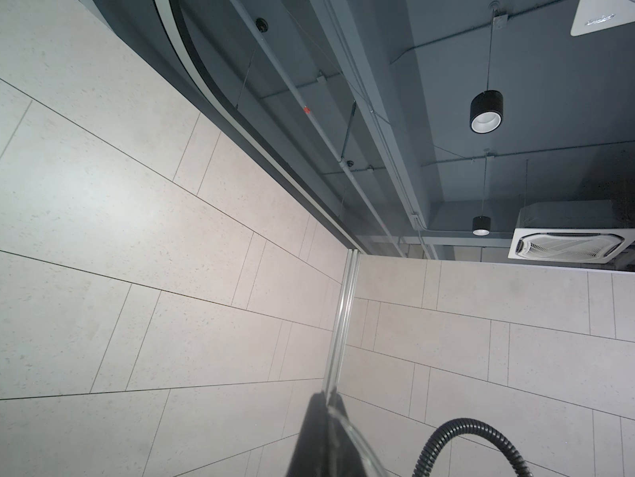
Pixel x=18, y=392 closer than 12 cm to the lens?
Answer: no
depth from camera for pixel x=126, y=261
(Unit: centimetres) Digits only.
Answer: 32.8
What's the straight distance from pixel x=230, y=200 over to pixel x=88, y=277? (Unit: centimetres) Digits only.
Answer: 20.2
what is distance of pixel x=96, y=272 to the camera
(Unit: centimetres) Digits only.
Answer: 30.5
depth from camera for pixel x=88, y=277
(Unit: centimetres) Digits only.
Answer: 30.0
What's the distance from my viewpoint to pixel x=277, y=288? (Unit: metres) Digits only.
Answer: 0.533
